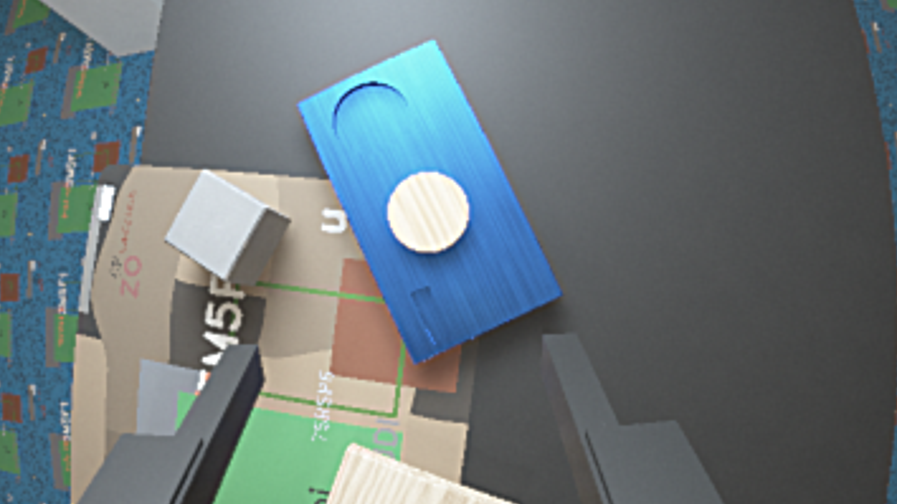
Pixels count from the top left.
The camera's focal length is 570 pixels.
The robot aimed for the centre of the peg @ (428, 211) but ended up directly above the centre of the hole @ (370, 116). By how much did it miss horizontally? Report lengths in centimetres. 6.9
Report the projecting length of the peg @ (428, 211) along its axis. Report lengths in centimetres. 0.9
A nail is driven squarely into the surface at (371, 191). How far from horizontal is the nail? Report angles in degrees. 90
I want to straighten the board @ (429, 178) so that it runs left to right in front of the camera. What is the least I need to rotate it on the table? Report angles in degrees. 65
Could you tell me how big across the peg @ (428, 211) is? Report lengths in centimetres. 4.4
